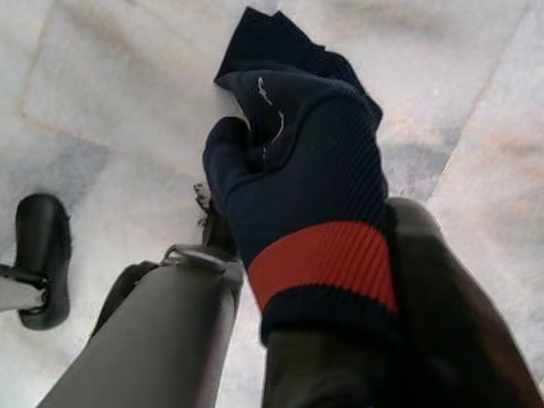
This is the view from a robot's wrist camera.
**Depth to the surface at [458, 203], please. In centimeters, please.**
Approx. 65 cm.

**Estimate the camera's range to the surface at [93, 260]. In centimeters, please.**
Approx. 65 cm.

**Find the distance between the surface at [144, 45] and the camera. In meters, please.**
Approx. 0.61 m.

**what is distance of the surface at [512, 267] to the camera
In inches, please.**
Approx. 26 in.

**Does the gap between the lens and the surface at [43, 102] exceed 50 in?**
No.

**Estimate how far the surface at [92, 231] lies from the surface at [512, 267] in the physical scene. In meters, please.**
Approx. 0.65 m.

